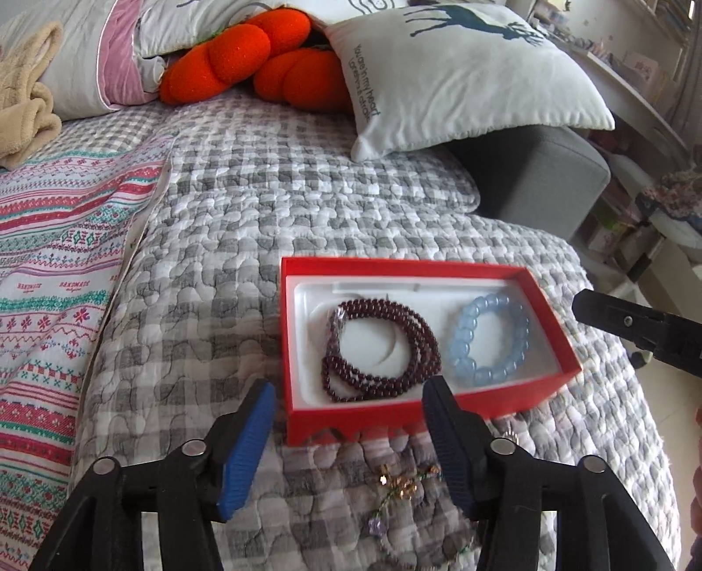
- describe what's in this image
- A gripper is over a bed with a grey and white checked quilted cover, where an open red box holds a dark red beaded strand and a light blue beaded bracelet, with cushions behind it.
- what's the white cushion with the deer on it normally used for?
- Resting or leaning on
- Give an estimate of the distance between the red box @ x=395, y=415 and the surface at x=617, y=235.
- About 1512 mm
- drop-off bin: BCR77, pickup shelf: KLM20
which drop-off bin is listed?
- The drop-off bin is BCR77.
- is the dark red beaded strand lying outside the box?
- No, it's inside the box.
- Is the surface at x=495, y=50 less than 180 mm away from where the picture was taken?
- No
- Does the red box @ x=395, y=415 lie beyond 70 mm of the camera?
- Yes
